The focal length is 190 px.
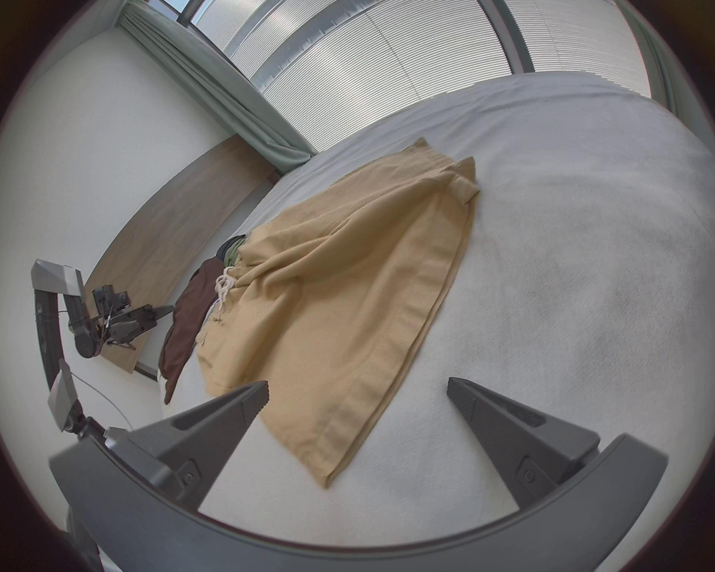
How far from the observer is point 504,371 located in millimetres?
73

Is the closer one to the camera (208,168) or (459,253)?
(459,253)

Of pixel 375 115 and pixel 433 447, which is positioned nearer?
pixel 433 447

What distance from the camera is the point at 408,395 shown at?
9.5cm

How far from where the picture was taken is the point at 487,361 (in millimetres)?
81

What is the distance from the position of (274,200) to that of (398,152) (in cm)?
59.6

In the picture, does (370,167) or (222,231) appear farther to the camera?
(222,231)

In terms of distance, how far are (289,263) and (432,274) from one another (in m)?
0.14

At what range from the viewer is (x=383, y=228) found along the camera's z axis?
148mm

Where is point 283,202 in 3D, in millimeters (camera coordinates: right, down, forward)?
(-233, -273, 577)

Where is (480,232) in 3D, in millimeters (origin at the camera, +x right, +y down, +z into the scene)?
(90, -39, 122)

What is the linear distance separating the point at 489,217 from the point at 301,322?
182 millimetres

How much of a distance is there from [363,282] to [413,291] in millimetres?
48

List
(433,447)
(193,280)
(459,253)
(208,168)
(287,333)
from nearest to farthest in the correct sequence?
(433,447) < (459,253) < (287,333) < (193,280) < (208,168)

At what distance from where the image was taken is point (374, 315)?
13.3 centimetres

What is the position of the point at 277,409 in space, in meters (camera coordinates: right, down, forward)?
(-0.064, 0.100, 0.135)

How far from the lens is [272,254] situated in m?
0.27

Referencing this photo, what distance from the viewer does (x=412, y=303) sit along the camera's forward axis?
0.12 m

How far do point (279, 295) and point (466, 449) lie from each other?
0.661 feet

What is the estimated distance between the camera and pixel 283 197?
0.60 meters

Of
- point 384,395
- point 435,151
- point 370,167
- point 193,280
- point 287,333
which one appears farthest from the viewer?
point 193,280

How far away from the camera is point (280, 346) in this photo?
174mm
